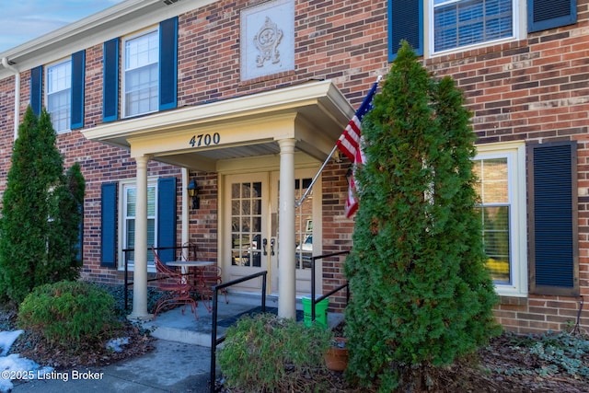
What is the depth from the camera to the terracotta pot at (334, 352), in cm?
352.1
